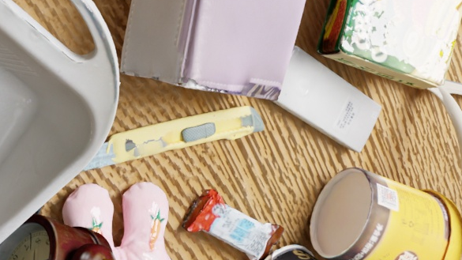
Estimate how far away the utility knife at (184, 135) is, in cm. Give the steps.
Opposite edges: (94, 155), (262, 119)
True span across the line of sight ≈ 14.7 cm
Apparent span = √((262 - 94)² + (155 - 119)²) = 172 px
Focal length ≈ 720 px
Depth = focal length · true span / apparent span = 720 · 14.7 / 172 = 61.5 cm
